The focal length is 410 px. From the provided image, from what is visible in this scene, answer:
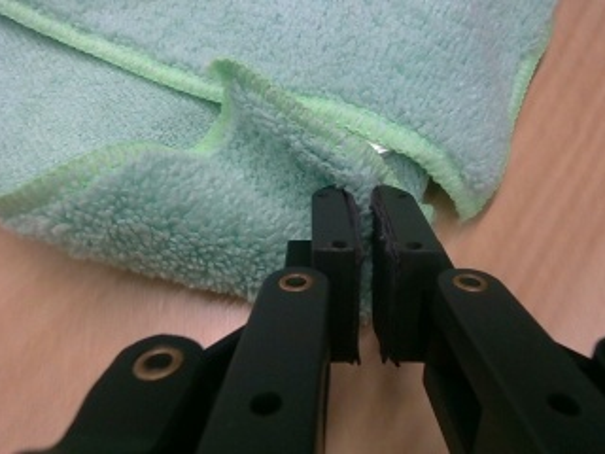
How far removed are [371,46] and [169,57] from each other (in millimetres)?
66

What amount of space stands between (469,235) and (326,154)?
0.192 feet

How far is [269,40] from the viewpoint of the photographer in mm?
137

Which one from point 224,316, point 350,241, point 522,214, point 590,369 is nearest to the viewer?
point 590,369

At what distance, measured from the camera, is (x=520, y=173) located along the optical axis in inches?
5.51

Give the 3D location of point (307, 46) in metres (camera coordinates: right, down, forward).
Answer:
(0.002, -0.058, 0.132)

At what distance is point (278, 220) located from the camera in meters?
0.102

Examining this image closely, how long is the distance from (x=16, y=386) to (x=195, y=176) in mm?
80

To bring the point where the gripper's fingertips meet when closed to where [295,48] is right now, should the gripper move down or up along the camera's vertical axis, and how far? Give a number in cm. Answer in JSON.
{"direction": "up", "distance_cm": 5.3}

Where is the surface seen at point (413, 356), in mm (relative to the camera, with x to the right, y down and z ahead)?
(23, 26, 82)

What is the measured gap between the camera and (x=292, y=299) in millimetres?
70

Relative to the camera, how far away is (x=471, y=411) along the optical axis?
0.067 metres

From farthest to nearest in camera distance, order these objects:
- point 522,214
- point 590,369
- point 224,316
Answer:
point 522,214 > point 224,316 > point 590,369

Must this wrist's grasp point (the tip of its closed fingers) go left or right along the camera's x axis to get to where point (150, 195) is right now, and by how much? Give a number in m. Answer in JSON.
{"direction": "left", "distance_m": 0.048}

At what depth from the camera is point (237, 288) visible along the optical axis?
107mm

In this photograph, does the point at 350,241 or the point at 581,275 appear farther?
the point at 581,275

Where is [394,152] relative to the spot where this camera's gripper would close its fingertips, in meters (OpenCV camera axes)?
(0.013, -0.016, 0.005)

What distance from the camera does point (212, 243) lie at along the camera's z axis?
0.101m

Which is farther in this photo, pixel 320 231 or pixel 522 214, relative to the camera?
pixel 522 214

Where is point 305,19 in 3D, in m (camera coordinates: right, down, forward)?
(0.001, -0.070, 0.139)

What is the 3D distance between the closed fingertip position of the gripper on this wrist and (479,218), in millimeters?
52

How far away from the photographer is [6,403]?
118mm

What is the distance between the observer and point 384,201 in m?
0.094

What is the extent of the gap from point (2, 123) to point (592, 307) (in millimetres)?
187

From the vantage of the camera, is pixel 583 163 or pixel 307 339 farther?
pixel 583 163

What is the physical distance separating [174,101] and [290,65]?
3.9 centimetres
